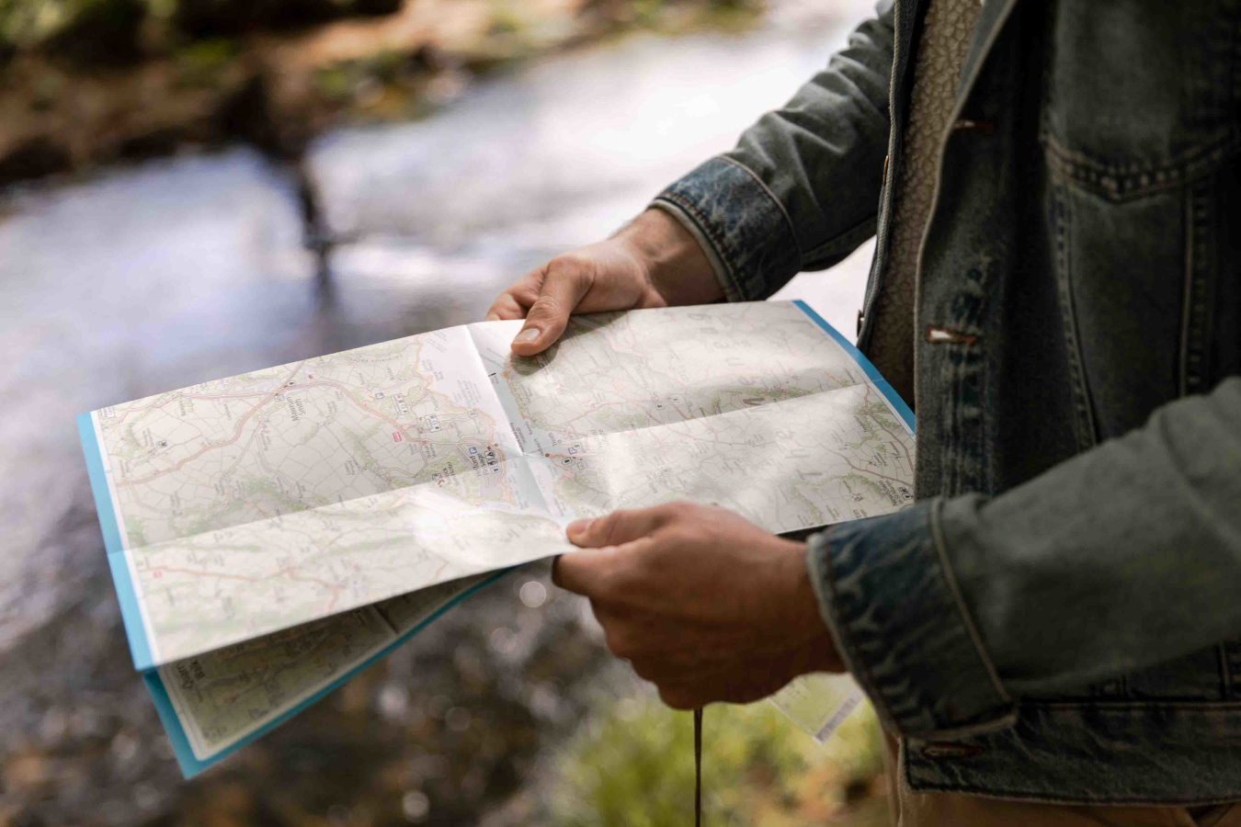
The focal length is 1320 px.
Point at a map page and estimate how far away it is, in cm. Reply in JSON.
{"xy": [452, 482], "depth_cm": 72.4}
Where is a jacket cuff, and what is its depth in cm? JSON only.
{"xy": [906, 627], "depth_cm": 58.2}
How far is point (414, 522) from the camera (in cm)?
69.1
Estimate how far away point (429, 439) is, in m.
0.744
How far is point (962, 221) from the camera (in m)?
0.662
